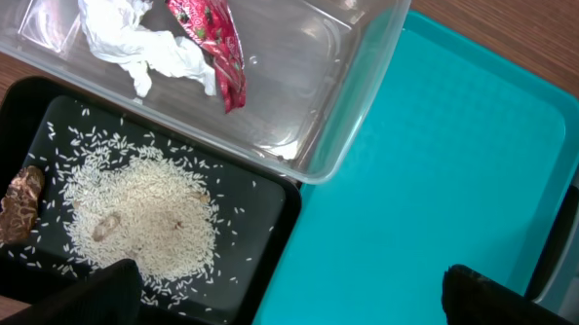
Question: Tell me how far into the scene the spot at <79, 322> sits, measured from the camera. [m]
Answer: 0.069 meters or so.

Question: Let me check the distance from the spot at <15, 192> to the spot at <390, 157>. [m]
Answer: Close to 0.370 meters.

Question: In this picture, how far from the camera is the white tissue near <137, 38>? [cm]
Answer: Depth: 27.2 centimeters.

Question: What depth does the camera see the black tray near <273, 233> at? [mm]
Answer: Roughly 339 millimeters from the viewpoint.

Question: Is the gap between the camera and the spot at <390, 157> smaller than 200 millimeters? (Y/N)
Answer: N

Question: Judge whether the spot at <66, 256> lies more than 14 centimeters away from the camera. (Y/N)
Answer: Y

